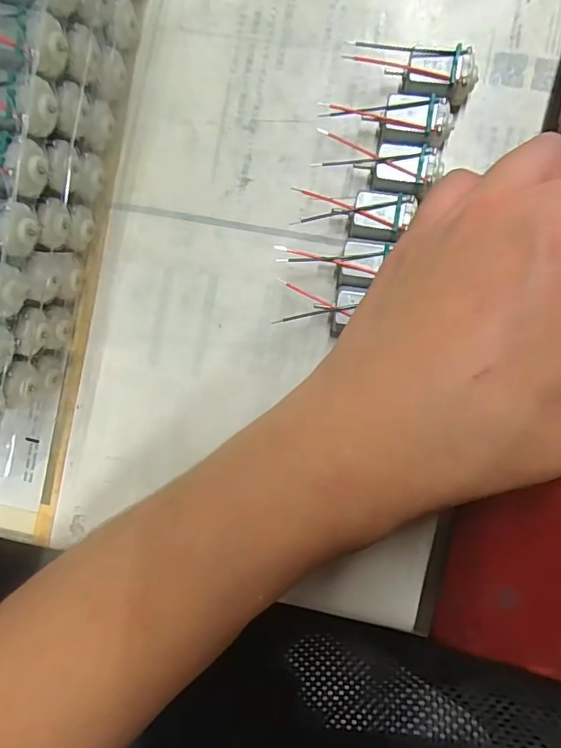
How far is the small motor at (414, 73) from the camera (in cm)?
20.6
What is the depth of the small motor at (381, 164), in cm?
20.8
